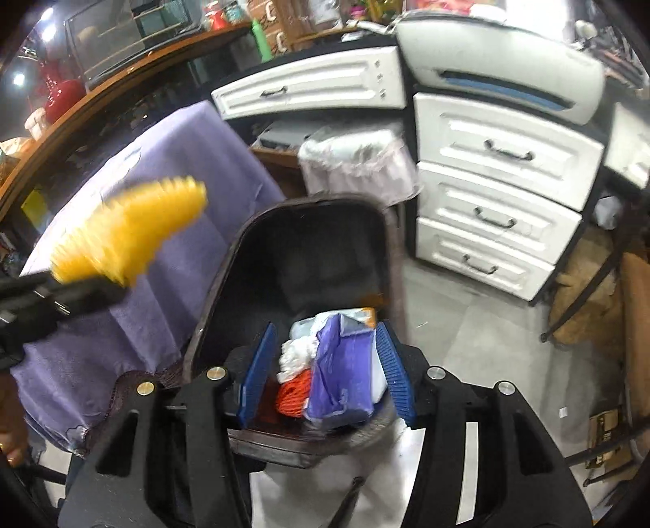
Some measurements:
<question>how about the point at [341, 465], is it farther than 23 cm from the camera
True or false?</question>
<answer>true</answer>
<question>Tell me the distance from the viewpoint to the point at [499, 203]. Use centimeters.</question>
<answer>That's 47.1 cm.</answer>
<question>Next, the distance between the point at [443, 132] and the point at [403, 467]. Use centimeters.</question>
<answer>About 82.3 cm.</answer>
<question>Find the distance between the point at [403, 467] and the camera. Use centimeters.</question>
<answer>46.4 cm, roughly.</answer>
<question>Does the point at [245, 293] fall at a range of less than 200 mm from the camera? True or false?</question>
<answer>false</answer>
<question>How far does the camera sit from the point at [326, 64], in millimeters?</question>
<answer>Maybe 465 mm.</answer>
